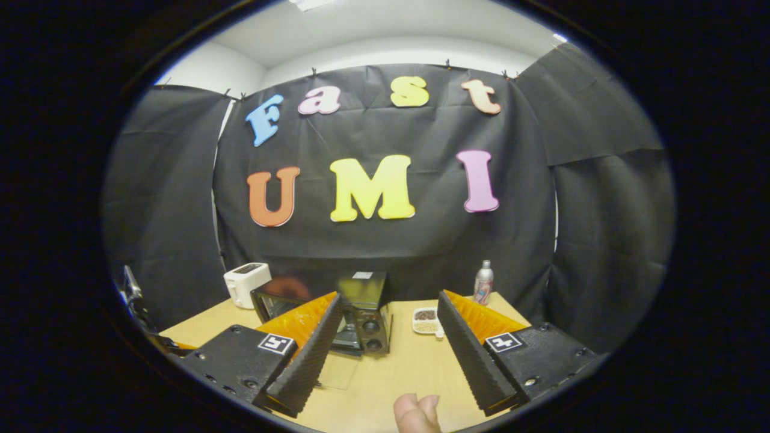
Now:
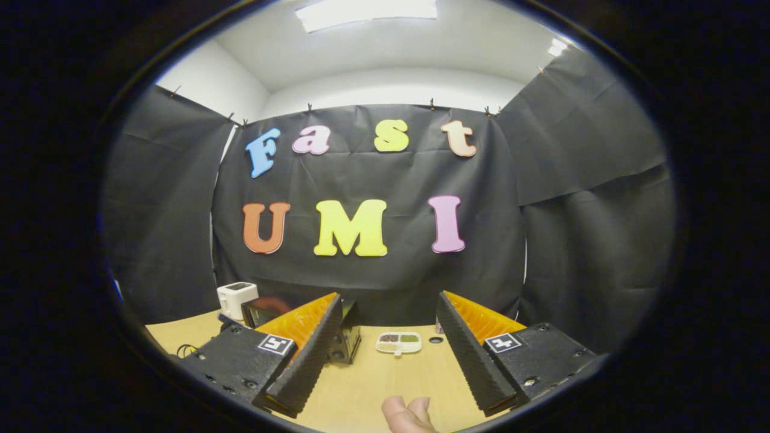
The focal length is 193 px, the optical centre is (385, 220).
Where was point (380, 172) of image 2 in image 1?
[400, 127]
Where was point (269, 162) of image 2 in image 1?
[273, 128]
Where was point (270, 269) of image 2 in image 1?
[282, 244]
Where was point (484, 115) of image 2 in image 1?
[503, 77]
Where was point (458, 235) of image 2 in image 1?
[491, 193]
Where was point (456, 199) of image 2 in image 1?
[486, 155]
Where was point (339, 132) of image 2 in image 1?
[350, 90]
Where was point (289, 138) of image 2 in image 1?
[294, 101]
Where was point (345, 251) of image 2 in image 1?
[367, 215]
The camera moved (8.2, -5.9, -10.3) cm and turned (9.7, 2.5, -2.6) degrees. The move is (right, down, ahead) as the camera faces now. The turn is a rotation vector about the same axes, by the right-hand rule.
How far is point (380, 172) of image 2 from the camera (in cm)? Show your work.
Match in image 1: (400, 127)
Lens distortion: too large to triangulate
Estimated depth ≈ 96.6 cm
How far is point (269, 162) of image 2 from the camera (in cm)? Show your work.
Match in image 1: (273, 128)
Lens distortion: too large to triangulate
Estimated depth ≈ 93.4 cm
